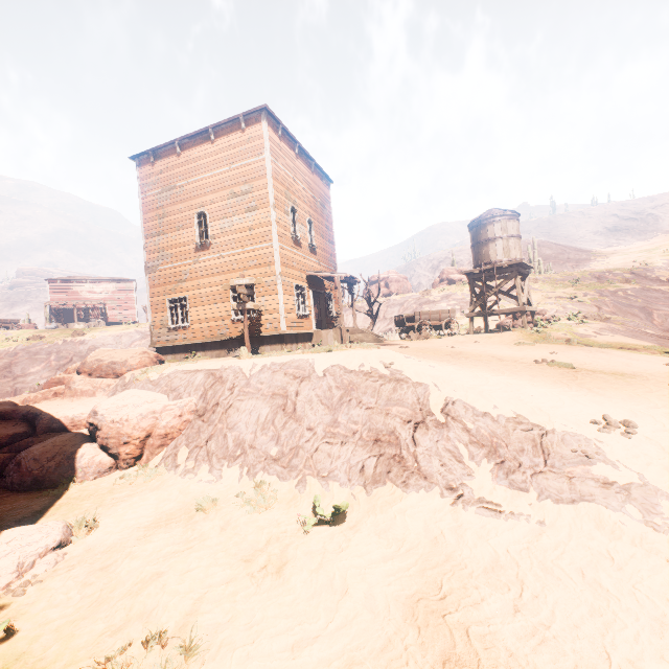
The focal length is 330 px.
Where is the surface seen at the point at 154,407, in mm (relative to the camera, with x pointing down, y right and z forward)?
(1887, -4683, 8688)

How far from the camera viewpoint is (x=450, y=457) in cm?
570

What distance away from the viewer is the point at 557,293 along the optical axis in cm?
2889

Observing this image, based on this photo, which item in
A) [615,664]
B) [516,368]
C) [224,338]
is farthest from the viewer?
[224,338]

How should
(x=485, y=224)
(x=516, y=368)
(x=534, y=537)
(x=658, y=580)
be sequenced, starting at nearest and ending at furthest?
(x=658, y=580) < (x=534, y=537) < (x=516, y=368) < (x=485, y=224)

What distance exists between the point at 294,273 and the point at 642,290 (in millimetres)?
29607

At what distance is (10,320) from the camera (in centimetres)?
4075

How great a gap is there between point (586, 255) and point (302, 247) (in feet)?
194

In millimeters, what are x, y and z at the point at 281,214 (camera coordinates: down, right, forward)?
(-5675, -2503, 15859)

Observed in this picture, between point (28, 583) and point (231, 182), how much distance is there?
1565 cm

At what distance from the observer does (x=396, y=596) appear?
356 cm

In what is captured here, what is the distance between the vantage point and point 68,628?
352 cm

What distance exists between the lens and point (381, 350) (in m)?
9.06

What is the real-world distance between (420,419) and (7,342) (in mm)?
44659

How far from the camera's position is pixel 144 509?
20.1ft

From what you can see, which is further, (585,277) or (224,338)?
(585,277)

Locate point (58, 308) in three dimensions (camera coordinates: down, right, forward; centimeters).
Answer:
(-343, -3704, 4481)

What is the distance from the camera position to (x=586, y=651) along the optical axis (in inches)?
109

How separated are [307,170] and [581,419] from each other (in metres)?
18.4

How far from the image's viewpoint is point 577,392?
7441 mm

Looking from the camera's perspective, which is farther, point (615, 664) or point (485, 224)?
point (485, 224)

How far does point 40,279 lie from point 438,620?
102769 millimetres

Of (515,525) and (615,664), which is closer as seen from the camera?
(615,664)
